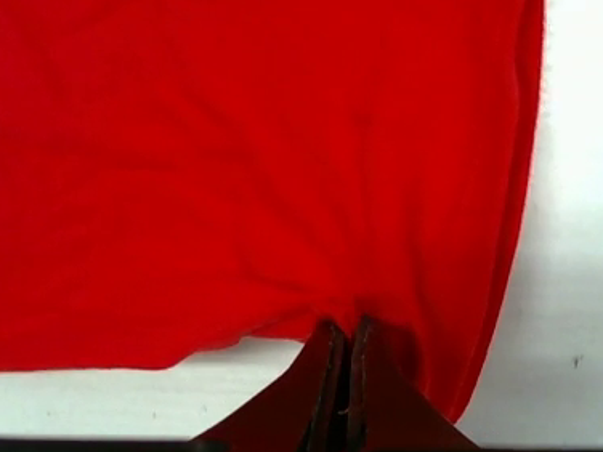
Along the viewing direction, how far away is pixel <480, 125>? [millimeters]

Around 173 millimeters.

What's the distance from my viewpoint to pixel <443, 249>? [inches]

Around 6.9 inches.

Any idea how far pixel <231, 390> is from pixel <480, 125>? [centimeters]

Around 11.9 centimeters.

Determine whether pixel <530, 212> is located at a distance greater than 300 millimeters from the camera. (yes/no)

No.

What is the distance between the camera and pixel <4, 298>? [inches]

Around 8.7 inches.

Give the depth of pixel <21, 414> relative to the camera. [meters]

Around 0.236 meters.

